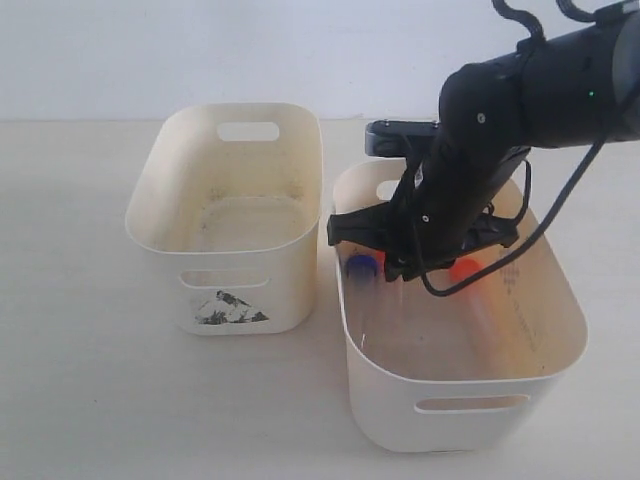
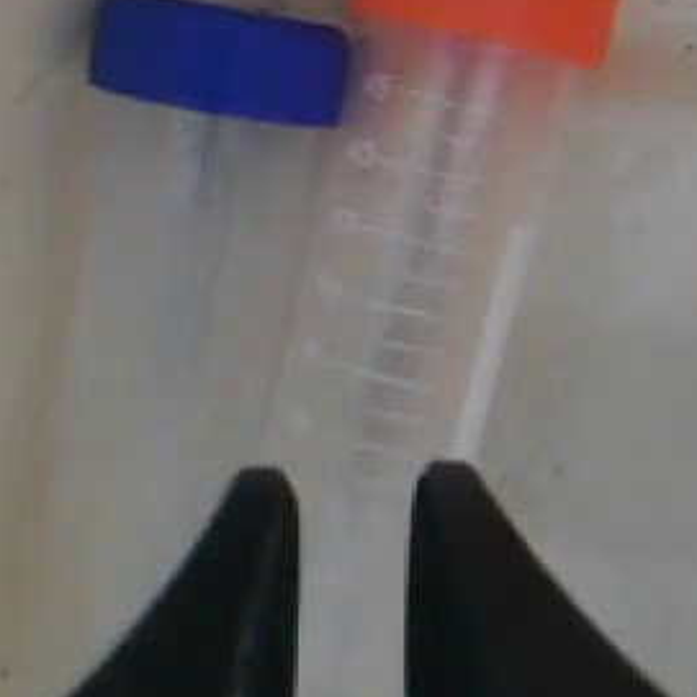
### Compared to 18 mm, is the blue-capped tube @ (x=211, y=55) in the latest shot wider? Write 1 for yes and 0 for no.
1

